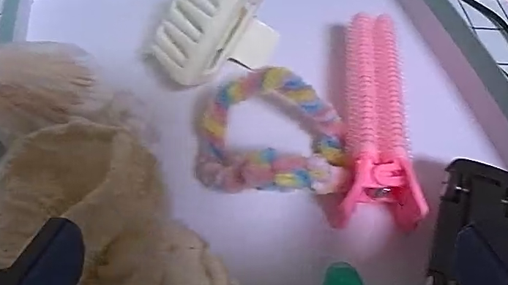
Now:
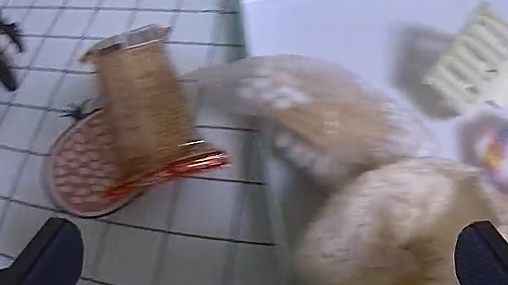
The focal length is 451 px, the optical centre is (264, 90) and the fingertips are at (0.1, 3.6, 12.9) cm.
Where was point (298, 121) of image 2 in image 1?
out of view
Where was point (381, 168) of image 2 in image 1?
[25, 138]
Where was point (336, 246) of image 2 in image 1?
out of view
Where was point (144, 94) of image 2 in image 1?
out of view
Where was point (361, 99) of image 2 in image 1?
[59, 74]
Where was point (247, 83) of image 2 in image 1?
out of view
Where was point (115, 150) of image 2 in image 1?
out of view
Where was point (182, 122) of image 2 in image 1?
out of view
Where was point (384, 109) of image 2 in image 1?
[84, 81]
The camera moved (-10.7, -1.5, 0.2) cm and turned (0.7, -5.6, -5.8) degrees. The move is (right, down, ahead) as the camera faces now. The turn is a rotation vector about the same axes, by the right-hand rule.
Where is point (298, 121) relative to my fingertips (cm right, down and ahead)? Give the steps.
In image 1: out of view, so can't triangulate
Depth ≈ 16.5 cm
Right of the camera = (x - centre x) · depth / focal length = (298 - 264) · 16.5 / 451 = 1.2 cm
Down from the camera = (y - centre y) · depth / focal length = (121 - 90) · 16.5 / 451 = 1.1 cm
From the fingertips = (right, down, depth) - fingertips = (1.2, 1.1, 16.5) - (0.1, 3.6, 12.9) = (1.1, -2.5, 3.6) cm
Between the fingers? no
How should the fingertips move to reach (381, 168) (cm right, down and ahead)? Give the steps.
In image 1: (25, 138)
Lens distortion: too large to triangulate
Depth ≈ 14.3 cm
Right of the camera ≈ 3.8 cm
Down from the camera ≈ 2.6 cm
From the fingertips = (right, down, depth) - fingertips = (3.8, 2.6, 14.3) - (0.1, 3.6, 12.9) = (3.7, -1.0, 1.4) cm
Between the fingers? no
